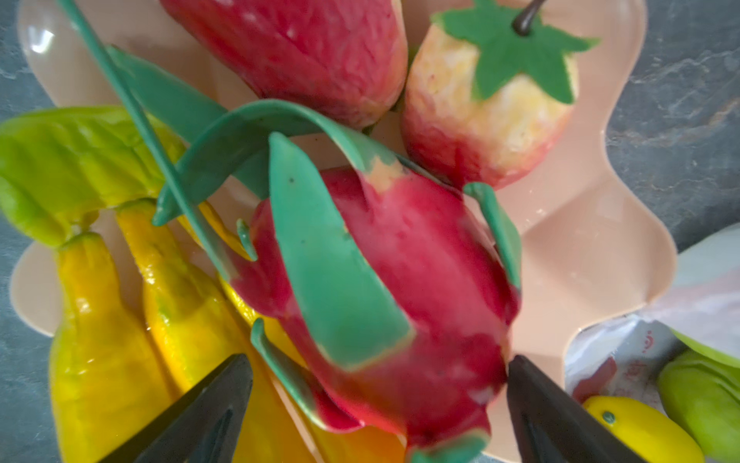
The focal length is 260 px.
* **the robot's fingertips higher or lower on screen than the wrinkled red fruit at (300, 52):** lower
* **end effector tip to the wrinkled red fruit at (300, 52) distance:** 0.099 meters
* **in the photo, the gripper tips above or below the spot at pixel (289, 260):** below
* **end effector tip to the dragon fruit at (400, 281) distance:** 0.044 meters
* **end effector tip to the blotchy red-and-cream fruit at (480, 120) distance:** 0.088 meters
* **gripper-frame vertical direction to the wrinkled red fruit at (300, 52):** up
